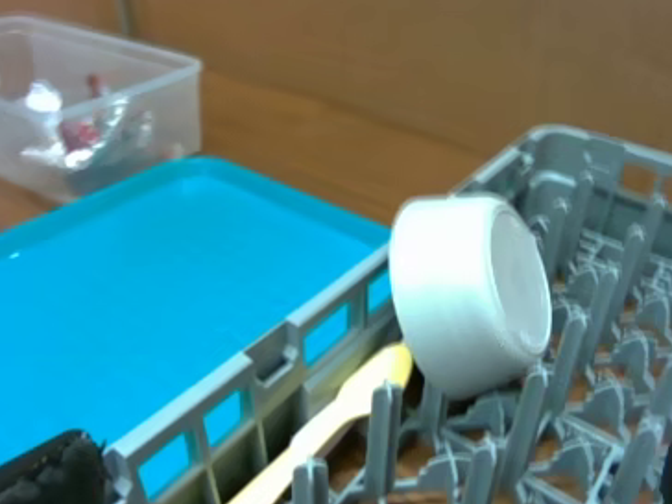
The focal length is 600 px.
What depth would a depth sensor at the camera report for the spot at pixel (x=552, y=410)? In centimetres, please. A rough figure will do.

35

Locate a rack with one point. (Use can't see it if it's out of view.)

(x=591, y=165)

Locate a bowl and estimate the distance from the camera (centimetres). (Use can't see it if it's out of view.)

(x=471, y=292), 28 centimetres

